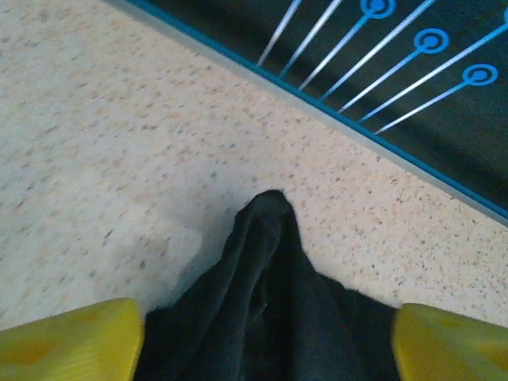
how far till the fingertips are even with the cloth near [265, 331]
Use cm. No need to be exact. 8 centimetres.
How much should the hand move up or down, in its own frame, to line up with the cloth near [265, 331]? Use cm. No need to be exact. 10 centimetres down.
